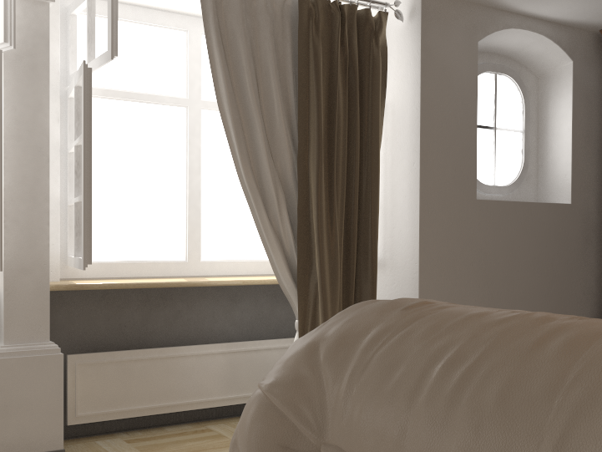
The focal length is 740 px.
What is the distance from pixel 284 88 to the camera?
361 centimetres

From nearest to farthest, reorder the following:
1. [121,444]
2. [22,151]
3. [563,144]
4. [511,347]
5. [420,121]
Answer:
[511,347]
[22,151]
[121,444]
[420,121]
[563,144]

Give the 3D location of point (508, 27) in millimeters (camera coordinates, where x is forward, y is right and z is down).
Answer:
(4230, 1160, -1104)

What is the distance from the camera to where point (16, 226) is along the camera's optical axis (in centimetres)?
325

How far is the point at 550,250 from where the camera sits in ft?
14.5

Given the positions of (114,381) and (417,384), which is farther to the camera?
(114,381)

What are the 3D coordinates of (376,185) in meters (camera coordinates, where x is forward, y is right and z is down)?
(3.78, 0.38, -0.20)

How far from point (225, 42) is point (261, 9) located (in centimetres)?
24

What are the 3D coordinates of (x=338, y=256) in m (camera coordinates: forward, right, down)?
(3.62, 0.18, 0.15)

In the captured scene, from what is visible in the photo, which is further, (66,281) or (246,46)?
(66,281)

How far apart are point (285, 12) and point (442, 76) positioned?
906mm

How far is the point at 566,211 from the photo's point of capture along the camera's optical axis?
4493 mm

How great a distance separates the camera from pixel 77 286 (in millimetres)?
3508

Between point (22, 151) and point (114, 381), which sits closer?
point (22, 151)

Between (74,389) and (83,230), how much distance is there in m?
0.92

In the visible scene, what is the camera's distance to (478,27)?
4.10 meters

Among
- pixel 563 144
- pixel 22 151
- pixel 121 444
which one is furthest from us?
pixel 563 144

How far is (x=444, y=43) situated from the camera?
3.96 metres

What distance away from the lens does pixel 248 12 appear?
3518 millimetres

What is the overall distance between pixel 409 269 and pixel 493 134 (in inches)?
45.1

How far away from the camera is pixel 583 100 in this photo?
4.59 metres

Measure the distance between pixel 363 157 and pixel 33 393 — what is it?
1944 millimetres

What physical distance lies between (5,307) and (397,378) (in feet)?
8.34
